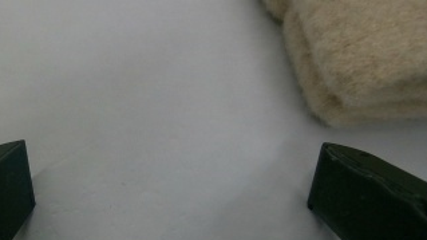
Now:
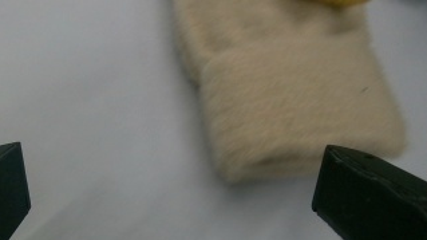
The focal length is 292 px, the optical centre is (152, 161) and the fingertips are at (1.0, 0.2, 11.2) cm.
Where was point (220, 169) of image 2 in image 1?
[323, 104]
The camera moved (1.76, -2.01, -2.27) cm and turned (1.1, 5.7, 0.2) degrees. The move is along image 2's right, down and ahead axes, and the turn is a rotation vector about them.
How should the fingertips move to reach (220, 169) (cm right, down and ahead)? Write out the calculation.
Match in image 1: (323, 104)
Lens distortion: small
Corrected for the turn = (323, 104) rotated by (-1.1, -5.7, -0.2) degrees = (285, 112)
Parallax in x = 285 - 220 = 65 px
Pixels from centre = 285 - 152 = 133 px
Depth = (focal length × move right - pixels from centre × move ahead) / parallax = (292 × 1.76 - 133 × (-2.27)) / 65 = (513.92 - (-301.91)) / 65 = 815.83 / 65 = 12.6 cm
Right of the camera = (x - centre x) × depth / focal length = (220 - 152) × 12.6 / 292 = 2.9 cm
Down from the camera = (y - centre y) × depth / focal length = (169 - 161) × 12.6 / 292 = 0.3 cm
Offset = (right, down, depth) - fingertips = (2.9, 0.3, 12.6) - (1.0, 0.2, 11.2) = (1.9, 0.1, 1.4) cm
Would closing now pinch that exact spot? maybe
